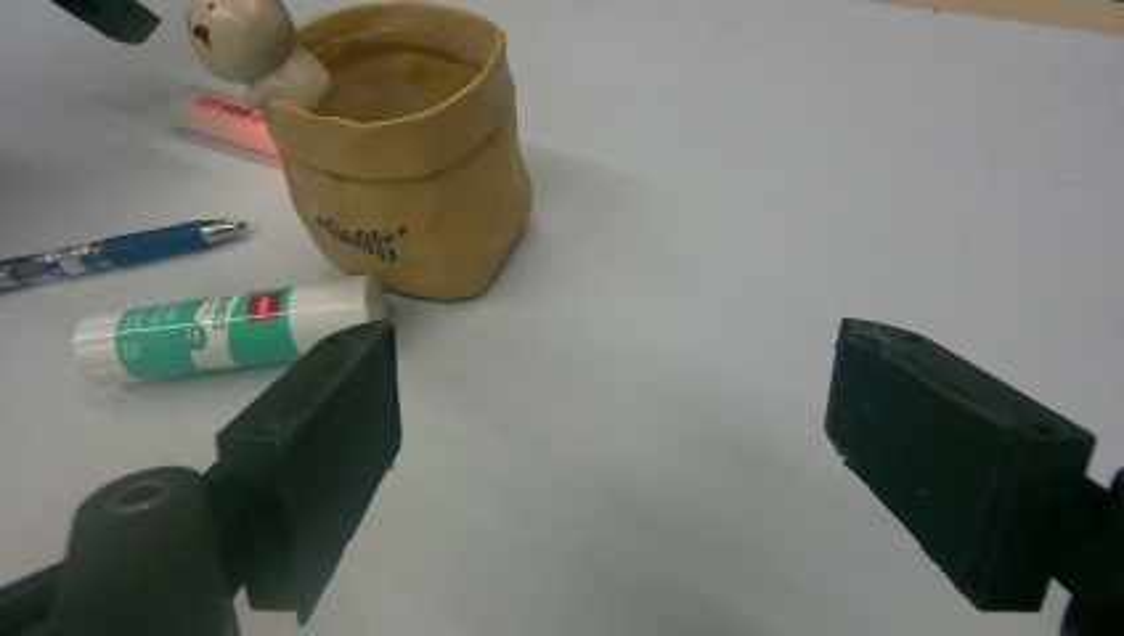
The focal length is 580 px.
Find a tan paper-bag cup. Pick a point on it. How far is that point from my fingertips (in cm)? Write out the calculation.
Where the fingertips would meet: pixel (606, 350), depth ≈ 11.2 cm
Tan paper-bag cup: pixel (398, 173), depth ≈ 16.1 cm
Forward = object depth − fingertip depth = 16.1 − 11.2 = 4.9 cm
Right of the fingertips ≈ -5.4 cm
Down from the fingertips ≈ -4.7 cm
Total distance = √(forward² + right² + down²) = √(4.9² + (-5.4)² + (-4.7)²) = 8.7 cm
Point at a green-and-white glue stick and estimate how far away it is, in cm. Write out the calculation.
Location: (226, 332)
Edges: (76, 354), (388, 311)
Span in pixels = √((388 − 76)² + (354 − 311)²) = 315 px
Physical span ≈ 9.8 cm
Distance = focal length × physical span / span in pixels = 580 × 9.8 / 315 = 18.0 cm
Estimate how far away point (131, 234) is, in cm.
23.3
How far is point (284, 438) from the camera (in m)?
0.06
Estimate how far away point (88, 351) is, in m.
0.18
